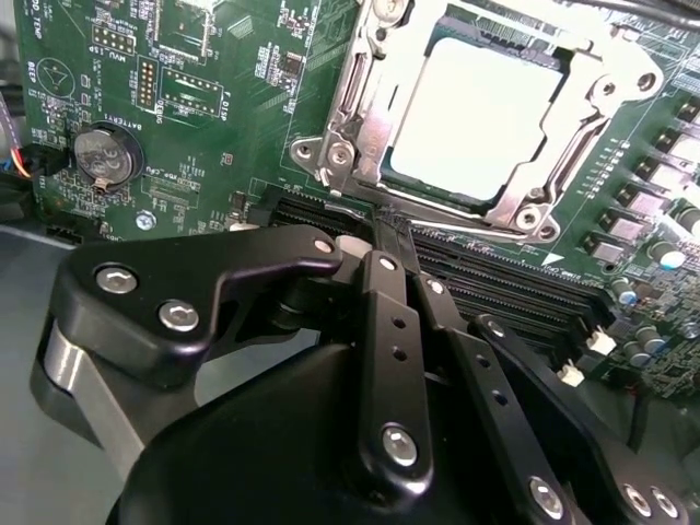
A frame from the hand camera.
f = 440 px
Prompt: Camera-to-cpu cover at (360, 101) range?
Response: Around 13.4 centimetres

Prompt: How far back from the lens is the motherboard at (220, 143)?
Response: Around 15.0 centimetres

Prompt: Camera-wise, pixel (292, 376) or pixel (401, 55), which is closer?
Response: Pixel (292, 376)

